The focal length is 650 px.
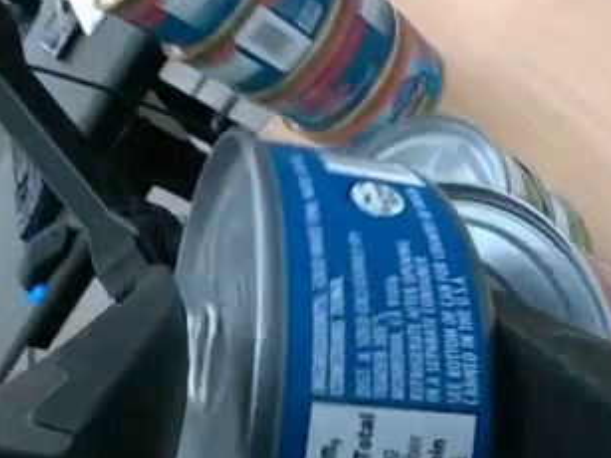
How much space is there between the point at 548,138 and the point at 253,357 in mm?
236

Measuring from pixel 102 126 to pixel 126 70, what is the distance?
0.258 feet

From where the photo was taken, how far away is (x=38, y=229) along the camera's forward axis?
92.2cm

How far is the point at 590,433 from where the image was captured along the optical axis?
72 mm

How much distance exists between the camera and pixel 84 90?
79.0 centimetres

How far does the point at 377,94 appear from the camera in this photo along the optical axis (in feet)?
1.037

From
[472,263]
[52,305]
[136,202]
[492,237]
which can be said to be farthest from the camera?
[52,305]

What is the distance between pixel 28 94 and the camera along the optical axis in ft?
1.671

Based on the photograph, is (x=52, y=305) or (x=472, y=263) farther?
(x=52, y=305)

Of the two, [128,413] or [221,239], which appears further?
[221,239]

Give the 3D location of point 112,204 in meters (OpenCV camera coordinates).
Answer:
(-0.160, -0.021, 0.520)

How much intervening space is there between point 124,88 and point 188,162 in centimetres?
17.6

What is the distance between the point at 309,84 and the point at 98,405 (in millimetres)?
252

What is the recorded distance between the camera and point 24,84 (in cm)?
50.9

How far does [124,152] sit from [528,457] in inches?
32.72

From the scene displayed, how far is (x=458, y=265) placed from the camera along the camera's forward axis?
0.092 meters

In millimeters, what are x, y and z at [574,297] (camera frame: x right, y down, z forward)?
(48, 12, 121)

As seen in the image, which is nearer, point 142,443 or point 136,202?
point 142,443

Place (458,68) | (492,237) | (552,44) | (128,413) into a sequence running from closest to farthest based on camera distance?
(128,413), (492,237), (552,44), (458,68)

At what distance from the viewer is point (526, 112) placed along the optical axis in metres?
0.298

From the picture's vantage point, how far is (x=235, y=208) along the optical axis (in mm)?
101

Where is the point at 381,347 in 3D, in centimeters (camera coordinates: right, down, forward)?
(0.9, 1.5, 8.3)

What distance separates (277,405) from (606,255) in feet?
0.664
